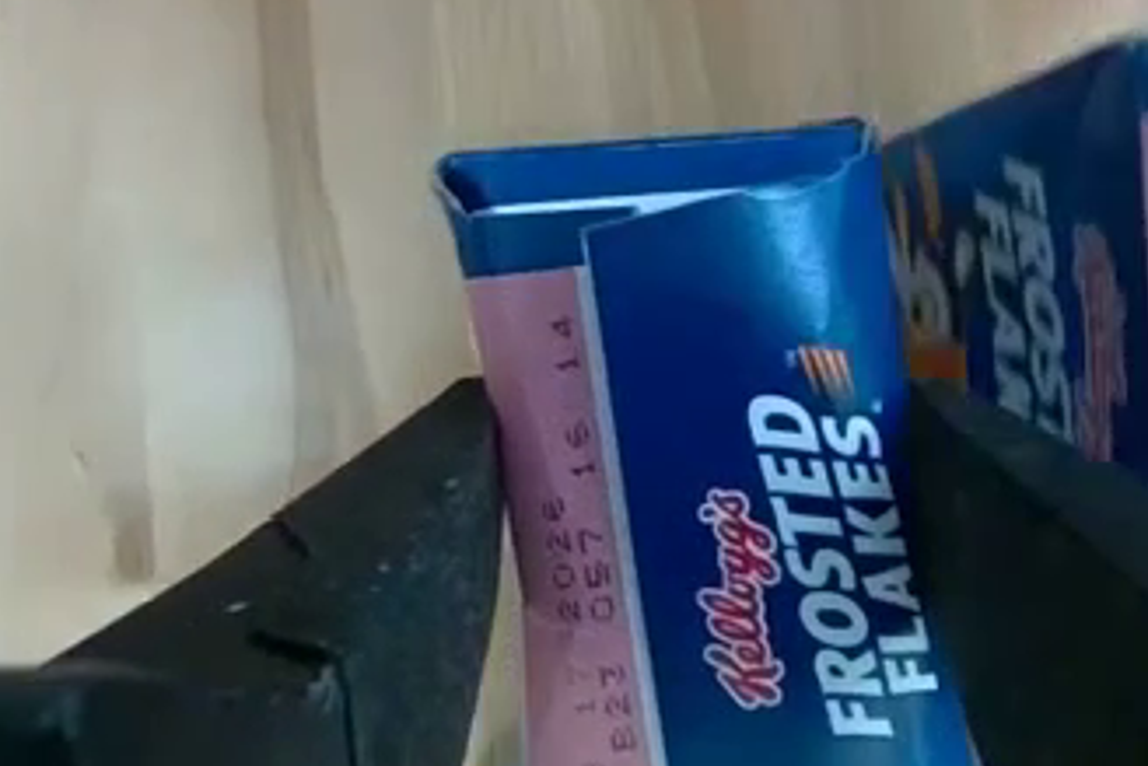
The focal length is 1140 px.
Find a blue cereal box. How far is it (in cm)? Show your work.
Location: (750, 753)
Edges: (517, 542), (898, 485)
Size in the image = √((898 - 517)² + (542 - 485)²) = 385 px
Actual size ≈ 3.2 cm
Depth = focal length · actual size / size in the image = 1140 · 3.2 / 385 = 9.5 cm
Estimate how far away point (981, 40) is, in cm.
23.7
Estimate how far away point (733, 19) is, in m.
0.233
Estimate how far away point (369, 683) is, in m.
0.064
